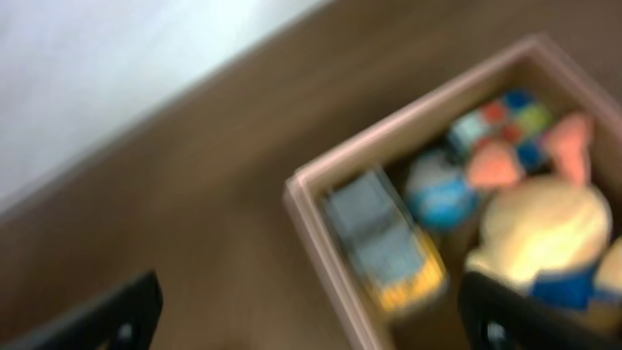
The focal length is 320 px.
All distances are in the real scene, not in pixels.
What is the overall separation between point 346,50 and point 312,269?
247 millimetres

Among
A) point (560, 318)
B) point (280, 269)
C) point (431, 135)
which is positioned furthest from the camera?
point (280, 269)

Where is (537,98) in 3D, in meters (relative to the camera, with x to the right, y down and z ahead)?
(0.165, -0.056, 0.228)

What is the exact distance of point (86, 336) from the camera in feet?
0.214

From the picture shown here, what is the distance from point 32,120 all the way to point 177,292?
10.88 inches

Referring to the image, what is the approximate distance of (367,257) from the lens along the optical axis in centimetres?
21.9

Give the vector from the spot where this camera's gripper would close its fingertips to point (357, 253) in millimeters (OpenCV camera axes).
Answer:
(32, 21, 127)

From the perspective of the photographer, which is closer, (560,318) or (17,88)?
(560,318)

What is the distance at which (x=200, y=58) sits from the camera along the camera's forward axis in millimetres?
398

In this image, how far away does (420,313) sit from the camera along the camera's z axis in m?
0.264

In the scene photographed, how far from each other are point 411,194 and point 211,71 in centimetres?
31.7

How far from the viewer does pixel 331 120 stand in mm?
346

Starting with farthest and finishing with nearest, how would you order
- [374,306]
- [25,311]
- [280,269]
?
[25,311] > [280,269] > [374,306]

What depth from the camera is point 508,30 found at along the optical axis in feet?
1.018

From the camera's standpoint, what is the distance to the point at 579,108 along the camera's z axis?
7.67 inches

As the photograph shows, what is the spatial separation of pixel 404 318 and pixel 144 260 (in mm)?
300

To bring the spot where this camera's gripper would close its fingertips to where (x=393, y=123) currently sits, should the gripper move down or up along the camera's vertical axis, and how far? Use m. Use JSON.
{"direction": "up", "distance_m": 0.070}

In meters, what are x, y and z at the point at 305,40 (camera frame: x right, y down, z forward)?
(-0.008, -0.167, 0.388)

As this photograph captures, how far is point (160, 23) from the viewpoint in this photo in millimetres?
339

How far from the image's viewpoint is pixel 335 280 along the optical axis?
20.2 cm

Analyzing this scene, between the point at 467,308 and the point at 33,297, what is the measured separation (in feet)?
1.774

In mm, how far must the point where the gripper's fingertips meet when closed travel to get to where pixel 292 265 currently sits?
228

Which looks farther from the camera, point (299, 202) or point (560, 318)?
point (299, 202)

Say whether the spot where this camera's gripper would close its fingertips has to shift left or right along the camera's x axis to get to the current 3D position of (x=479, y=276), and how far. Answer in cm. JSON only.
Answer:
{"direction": "right", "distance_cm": 4.7}

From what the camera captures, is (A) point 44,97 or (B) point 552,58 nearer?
(B) point 552,58

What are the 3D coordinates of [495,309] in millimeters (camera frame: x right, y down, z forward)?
(45, 33, 77)

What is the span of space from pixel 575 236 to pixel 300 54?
0.321 meters
